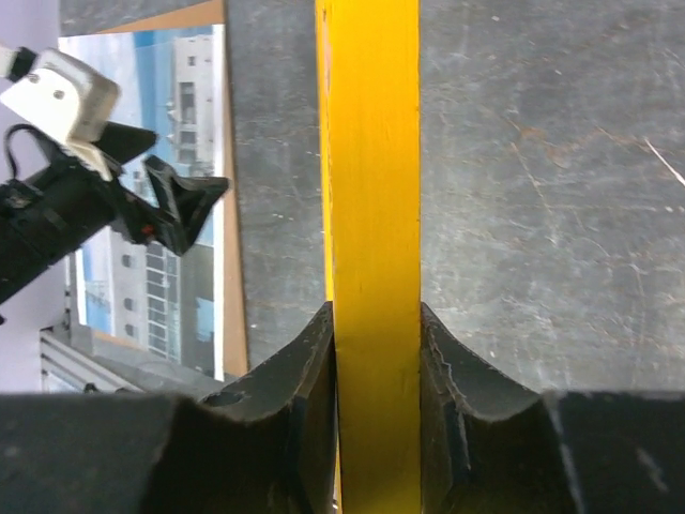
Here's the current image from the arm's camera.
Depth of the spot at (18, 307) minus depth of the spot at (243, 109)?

Roughly 294 millimeters.

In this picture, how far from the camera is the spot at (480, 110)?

Looks like 351 millimeters.

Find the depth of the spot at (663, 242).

Somewhere near 297 millimeters.

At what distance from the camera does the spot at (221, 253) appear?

Around 532 millimeters.

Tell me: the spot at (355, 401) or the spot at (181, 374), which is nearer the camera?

The spot at (355, 401).

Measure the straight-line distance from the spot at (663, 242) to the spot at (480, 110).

It comes to 162 millimeters.

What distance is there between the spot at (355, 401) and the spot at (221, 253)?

About 448 millimeters apart.

